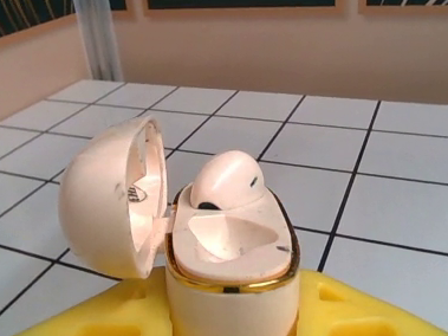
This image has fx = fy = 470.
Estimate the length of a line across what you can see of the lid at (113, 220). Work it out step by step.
True size ≈ 2.5 cm
Endpoints: (113, 128), (113, 276)
Apparent size = 276 - 128 = 148 px
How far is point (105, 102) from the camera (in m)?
0.701
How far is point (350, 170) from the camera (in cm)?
45.9
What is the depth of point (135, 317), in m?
0.071
